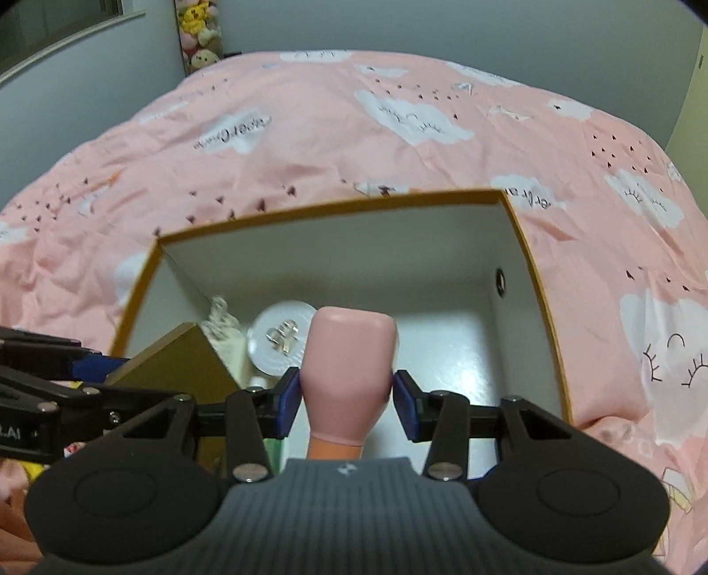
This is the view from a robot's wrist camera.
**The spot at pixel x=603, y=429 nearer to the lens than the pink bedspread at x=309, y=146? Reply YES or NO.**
YES.

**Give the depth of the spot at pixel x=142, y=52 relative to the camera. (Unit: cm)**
120.0 cm.

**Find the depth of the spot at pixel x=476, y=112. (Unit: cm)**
63.4 cm.

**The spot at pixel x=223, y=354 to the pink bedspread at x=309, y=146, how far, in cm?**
34.2 cm.

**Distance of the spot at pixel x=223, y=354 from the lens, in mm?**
284 mm.

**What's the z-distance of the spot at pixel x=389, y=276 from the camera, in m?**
0.295 m.

